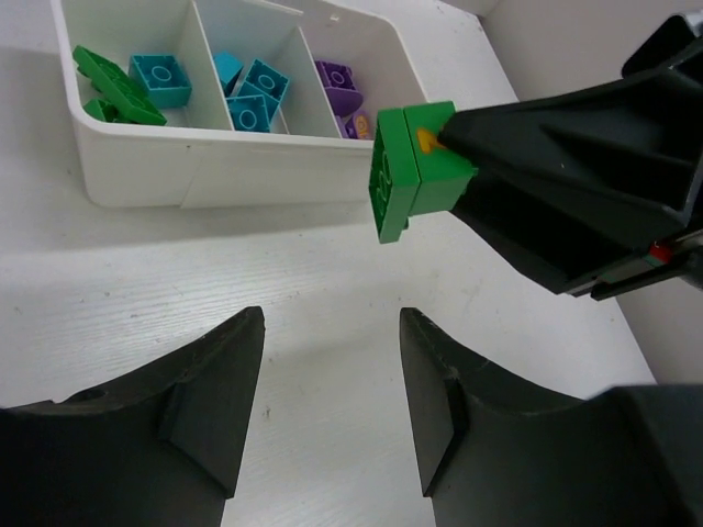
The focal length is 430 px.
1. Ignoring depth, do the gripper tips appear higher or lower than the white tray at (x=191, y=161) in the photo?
lower
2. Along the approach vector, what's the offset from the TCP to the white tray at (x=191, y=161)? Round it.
12 cm
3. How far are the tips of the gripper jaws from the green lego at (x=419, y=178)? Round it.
6 cm
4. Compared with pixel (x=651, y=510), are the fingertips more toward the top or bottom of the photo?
top
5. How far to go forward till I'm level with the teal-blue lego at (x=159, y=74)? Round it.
22 cm
